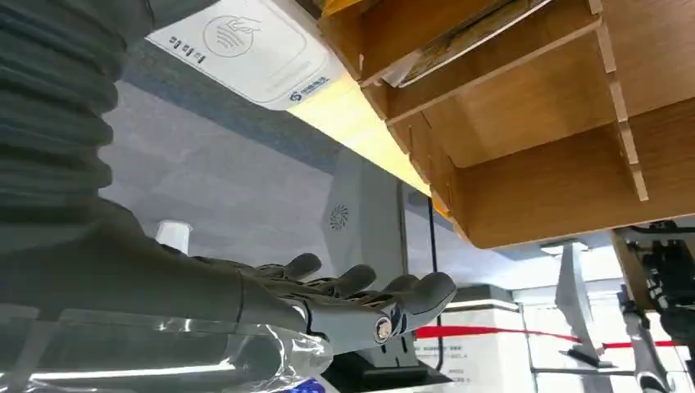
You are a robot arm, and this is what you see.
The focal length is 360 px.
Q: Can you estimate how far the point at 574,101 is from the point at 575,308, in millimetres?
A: 3287 millimetres
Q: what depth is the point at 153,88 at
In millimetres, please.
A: 1310 millimetres
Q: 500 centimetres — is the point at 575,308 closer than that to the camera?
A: yes
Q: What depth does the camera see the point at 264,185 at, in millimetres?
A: 2054 millimetres
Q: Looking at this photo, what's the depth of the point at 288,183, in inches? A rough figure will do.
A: 80 inches
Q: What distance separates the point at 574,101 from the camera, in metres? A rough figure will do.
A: 0.21 metres
